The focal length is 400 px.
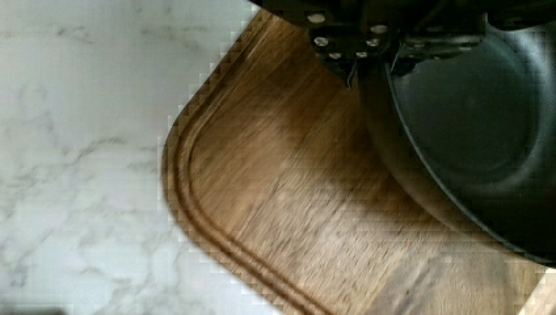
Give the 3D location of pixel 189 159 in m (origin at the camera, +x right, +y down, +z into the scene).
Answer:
(-0.053, 0.003, 0.228)

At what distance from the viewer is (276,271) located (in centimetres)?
22.7

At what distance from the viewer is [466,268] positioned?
234mm

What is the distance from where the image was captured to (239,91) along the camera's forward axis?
0.233 m

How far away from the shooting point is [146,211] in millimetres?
239

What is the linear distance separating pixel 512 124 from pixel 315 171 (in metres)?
0.114

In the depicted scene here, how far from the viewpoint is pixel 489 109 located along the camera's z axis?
0.228 m

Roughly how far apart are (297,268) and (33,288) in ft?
0.498

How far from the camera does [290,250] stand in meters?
0.228

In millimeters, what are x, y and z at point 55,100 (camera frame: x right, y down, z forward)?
(-136, -32, 241)

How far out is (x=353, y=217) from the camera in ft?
0.761

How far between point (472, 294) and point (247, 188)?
0.143m

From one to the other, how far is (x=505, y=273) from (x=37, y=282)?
0.270 m

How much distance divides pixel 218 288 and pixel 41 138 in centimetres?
13.6

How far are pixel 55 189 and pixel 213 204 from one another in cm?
9.5

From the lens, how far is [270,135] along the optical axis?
232mm

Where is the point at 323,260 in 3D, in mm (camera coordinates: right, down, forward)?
(22, 60, 229)

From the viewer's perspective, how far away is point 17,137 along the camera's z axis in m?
0.238
